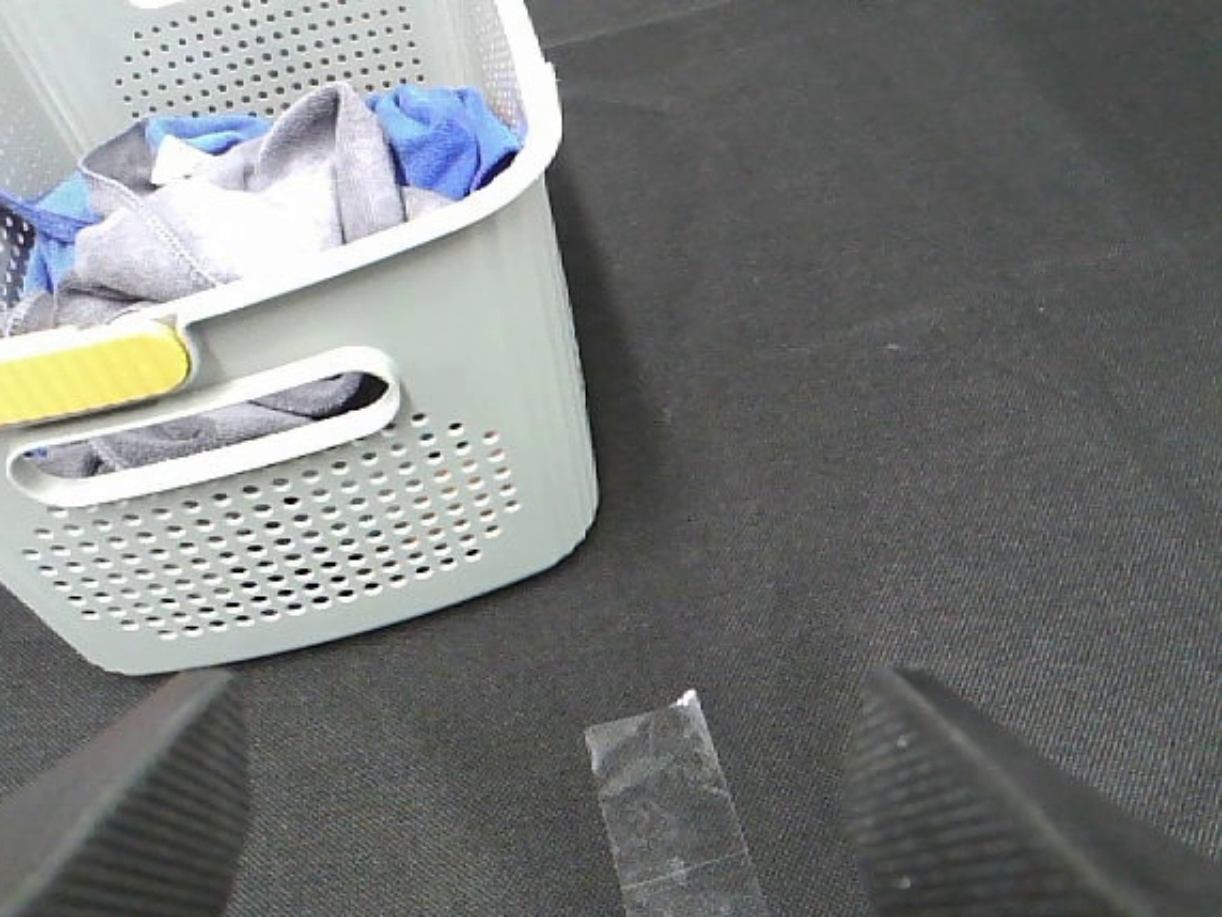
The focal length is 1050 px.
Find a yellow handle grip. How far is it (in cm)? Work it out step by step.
Location: (28, 383)
Endpoints: (21, 338), (33, 425)
Apparent size = sqrt((33 - 21)^2 + (425 - 338)^2) = 88 px
True size: about 2.5 cm
Distance = focal length * true size / apparent size = 1050 * 2.5 / 88 = 29.8 cm
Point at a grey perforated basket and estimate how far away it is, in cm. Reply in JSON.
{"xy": [362, 516], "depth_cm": 37.8}
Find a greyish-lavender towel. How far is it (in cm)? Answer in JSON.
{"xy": [242, 204], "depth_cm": 44.2}
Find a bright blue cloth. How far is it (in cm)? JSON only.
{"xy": [434, 133], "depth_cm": 50.2}
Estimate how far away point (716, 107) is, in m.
0.640
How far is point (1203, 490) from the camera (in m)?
0.417
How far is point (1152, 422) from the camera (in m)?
0.442
